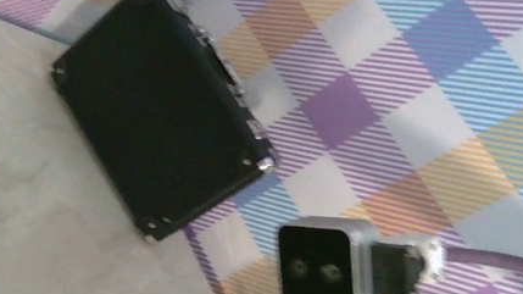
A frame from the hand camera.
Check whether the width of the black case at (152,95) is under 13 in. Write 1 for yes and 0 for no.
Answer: 1
